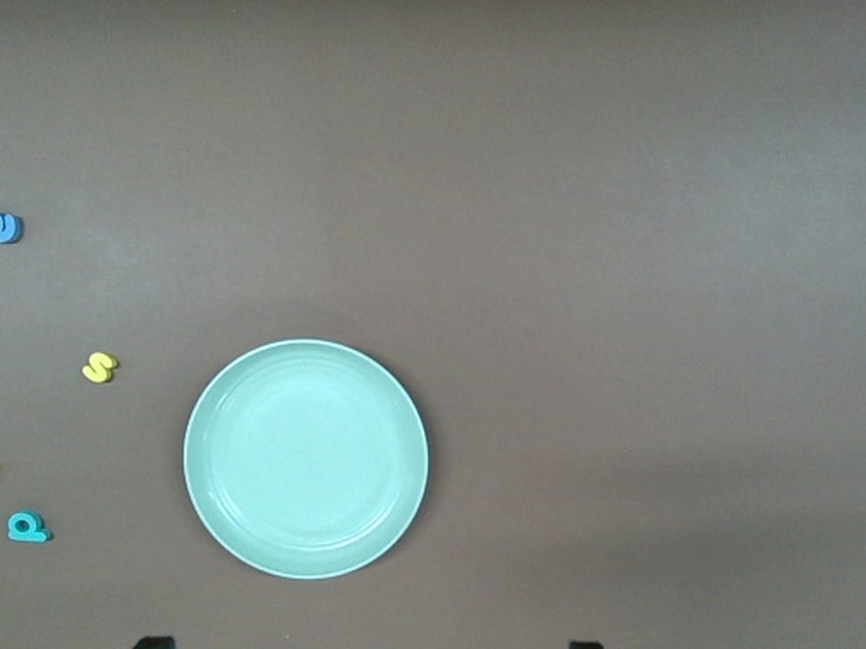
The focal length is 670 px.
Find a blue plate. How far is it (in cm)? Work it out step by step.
Position in the image: (304, 438)
Edge pixels: (184, 459), (426, 459)
Size in the image = 426 - 184 = 242 px
Real size ≈ 19.8 cm
Depth = focal length · real size / size in the image = 670 · 19.8 / 242 = 54.8 cm
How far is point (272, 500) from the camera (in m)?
0.56
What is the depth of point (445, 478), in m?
0.57
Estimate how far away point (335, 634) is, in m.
0.59
